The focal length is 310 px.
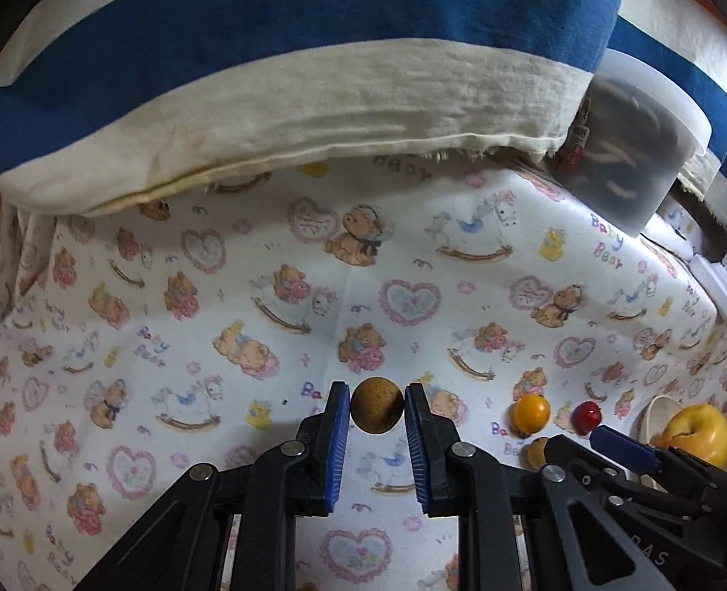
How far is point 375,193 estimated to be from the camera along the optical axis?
5.64 inches

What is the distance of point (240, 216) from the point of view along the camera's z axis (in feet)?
0.515

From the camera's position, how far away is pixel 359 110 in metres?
0.089

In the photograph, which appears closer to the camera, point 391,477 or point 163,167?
point 163,167

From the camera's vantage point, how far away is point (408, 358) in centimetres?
19.6

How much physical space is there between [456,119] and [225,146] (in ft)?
0.272

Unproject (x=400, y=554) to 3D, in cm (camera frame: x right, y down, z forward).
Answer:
(1.8, 13.4, 11.5)

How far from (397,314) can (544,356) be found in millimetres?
115

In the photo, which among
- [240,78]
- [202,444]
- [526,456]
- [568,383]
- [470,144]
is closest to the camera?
[240,78]

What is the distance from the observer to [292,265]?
0.172 meters

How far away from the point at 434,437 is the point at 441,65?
4.71 inches

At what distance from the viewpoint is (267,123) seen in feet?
0.292

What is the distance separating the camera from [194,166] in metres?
0.093

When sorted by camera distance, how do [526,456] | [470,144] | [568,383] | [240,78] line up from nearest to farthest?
1. [240,78]
2. [470,144]
3. [526,456]
4. [568,383]

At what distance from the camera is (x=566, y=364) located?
7.50 inches

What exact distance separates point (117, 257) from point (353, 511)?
0.768 ft

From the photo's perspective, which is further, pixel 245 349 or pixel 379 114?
pixel 245 349

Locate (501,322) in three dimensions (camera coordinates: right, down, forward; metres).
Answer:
(0.088, 0.016, 0.179)

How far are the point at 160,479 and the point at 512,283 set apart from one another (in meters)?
0.229

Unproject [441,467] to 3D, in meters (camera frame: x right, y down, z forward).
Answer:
(0.020, 0.044, 0.067)

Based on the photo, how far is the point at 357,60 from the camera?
0.079 metres

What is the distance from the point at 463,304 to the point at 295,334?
0.107 meters

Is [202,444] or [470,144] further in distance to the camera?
[202,444]
